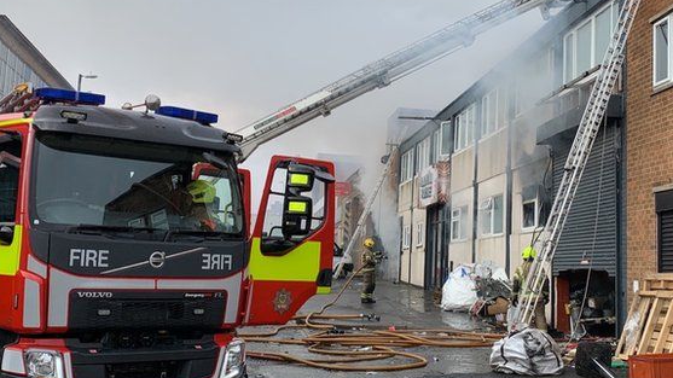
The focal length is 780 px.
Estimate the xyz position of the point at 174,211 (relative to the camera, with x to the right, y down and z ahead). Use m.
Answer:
(-1.22, 0.17, 6.03)

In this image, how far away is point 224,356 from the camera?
19.9 feet

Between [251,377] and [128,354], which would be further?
[251,377]

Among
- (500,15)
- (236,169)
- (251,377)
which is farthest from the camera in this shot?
(500,15)

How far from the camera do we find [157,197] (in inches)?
236

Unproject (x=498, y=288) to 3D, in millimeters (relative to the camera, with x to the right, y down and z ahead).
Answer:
(3684, 2247, 17618)

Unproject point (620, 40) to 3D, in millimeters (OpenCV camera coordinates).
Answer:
(4509, -2359, 12044)

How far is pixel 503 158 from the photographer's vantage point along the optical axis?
19411 millimetres

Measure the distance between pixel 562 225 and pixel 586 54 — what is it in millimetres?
3834

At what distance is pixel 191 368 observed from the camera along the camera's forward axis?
5.84m

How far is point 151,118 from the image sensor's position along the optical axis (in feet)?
20.4

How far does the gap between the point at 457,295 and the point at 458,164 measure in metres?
6.23

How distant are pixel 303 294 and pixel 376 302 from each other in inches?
577

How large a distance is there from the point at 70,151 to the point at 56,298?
1.08 m

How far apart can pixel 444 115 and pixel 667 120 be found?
51.1 feet

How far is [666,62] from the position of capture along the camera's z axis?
11.5 m

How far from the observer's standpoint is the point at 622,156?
12.6 metres

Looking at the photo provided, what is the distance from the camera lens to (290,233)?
6.60m

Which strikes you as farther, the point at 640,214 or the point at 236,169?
the point at 640,214

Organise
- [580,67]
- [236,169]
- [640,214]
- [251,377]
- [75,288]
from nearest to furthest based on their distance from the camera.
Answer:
[75,288], [236,169], [251,377], [640,214], [580,67]

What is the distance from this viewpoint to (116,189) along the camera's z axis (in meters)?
5.85

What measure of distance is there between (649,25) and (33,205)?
9.83 metres

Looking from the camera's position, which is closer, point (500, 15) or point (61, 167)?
point (61, 167)
